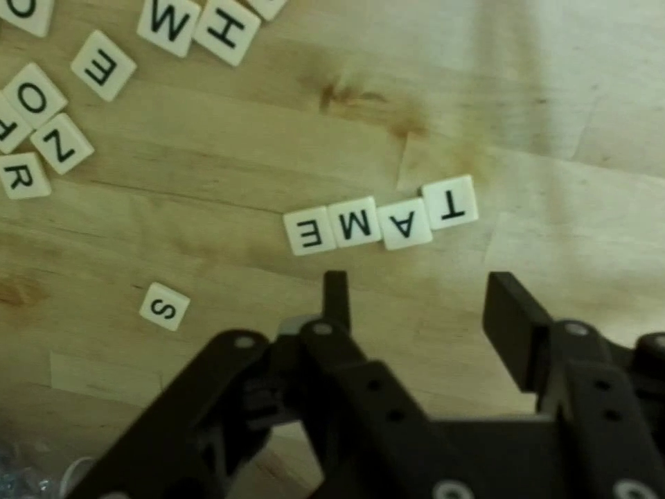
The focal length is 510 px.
Operator: Say how far the TAME tiles @ (x=386, y=220) is from the point at (x=18, y=78). In cm, please. Reply in plain English.
Robot: About 15.2 cm, straight-line.
Operator: Judging from the image, how far is the point at (x=356, y=412) from the point at (x=527, y=267) (cm)? Reply in plain English.
Robot: ~14.3 cm
Operator: Which is closer: the point at (x=356, y=412), the point at (x=113, y=166)? Reply in plain English.
Robot: The point at (x=356, y=412) is closer.
Operator: Quick one: depth of the TAME tiles @ (x=386, y=220) (cm)? Reply in plain English.
Robot: The depth is 20.2 cm.
Operator: Find the distance between the point at (x=527, y=267) and the camera. In cm, please. Reply in plain English.
Robot: Roughly 20.8 cm.
Operator: distance camera the point at (x=464, y=323)
In cm, please. Reply in plain English.
Robot: 22.2 cm, roughly.
